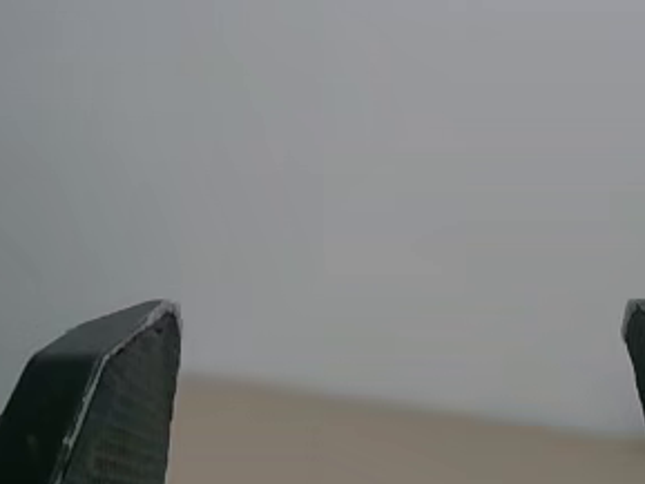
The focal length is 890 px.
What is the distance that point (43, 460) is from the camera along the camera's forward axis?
0.066 metres

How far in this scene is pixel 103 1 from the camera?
0.766m

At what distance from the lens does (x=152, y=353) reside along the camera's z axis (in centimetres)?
9.2

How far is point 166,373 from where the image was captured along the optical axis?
9.9cm

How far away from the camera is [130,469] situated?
8.2 cm

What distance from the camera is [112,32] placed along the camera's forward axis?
30.17 inches

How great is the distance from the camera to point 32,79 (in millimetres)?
783
